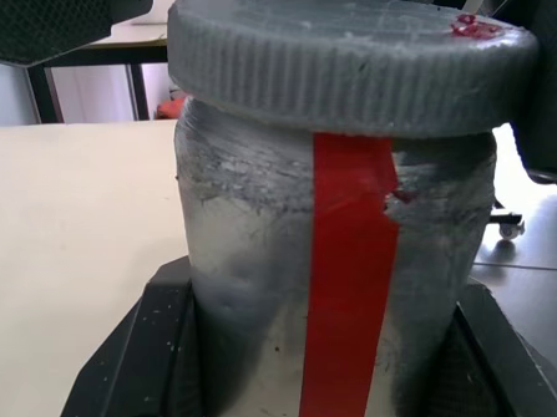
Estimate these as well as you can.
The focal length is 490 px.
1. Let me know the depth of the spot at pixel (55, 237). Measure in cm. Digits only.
38.4
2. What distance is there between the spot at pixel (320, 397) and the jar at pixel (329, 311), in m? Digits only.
0.015
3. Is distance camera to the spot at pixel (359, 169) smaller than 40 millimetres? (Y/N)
N
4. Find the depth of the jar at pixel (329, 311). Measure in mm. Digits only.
63
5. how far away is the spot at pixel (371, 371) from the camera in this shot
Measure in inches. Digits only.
2.6
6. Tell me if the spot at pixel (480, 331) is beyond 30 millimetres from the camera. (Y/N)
Y
